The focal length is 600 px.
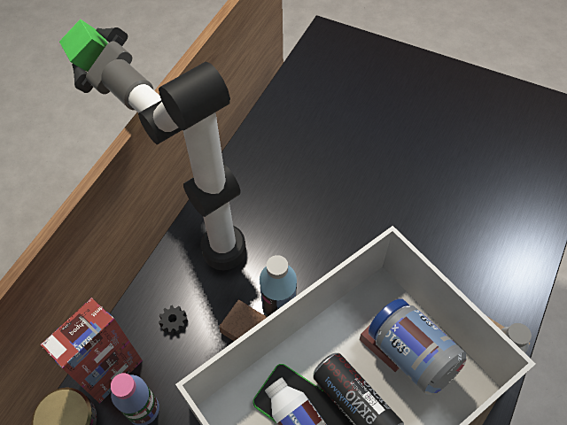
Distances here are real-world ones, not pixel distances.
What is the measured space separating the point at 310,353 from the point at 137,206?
1.374 ft

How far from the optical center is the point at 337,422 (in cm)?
85.2

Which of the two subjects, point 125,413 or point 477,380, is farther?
point 477,380

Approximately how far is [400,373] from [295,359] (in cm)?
15.6

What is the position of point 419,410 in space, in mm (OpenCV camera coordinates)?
(193, 281, 869)

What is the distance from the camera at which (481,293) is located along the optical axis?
0.966 meters

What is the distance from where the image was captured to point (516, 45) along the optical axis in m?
2.380

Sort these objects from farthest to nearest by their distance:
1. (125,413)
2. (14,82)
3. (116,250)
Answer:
(14,82) → (116,250) → (125,413)

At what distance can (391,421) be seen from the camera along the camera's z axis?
801mm

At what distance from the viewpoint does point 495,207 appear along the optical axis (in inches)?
41.28

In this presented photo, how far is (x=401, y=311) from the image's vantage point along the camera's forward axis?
33.02 inches

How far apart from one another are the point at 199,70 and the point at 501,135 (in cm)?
67.7

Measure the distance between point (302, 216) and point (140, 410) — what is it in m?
0.419

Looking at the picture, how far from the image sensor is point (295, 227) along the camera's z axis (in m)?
1.032

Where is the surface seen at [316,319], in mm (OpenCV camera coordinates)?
(51, 166, 942)

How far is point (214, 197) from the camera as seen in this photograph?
32.43 inches

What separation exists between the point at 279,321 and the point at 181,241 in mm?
264

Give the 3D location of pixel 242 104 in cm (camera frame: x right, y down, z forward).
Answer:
(-9.3, -24.3, 136.0)

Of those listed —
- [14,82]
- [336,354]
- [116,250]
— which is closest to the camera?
[336,354]

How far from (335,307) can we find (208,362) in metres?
0.247

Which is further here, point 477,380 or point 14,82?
point 14,82

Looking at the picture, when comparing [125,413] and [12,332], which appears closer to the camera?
[125,413]

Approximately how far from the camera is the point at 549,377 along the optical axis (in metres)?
1.707
